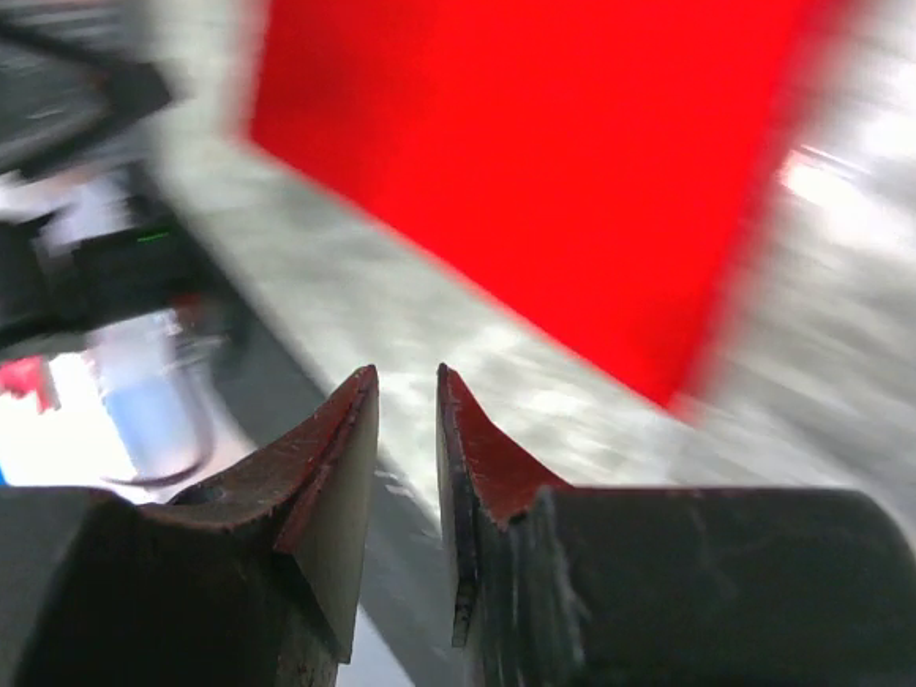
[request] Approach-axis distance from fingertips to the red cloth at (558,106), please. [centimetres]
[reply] The fingertips would draw level with the red cloth at (558,106) after a forward move of 7.3 cm.
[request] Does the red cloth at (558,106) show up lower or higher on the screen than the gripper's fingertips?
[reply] The red cloth at (558,106) is higher in the camera image.
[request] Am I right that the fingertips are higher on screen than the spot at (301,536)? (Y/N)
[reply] Y.
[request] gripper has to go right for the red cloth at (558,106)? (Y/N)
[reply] Y
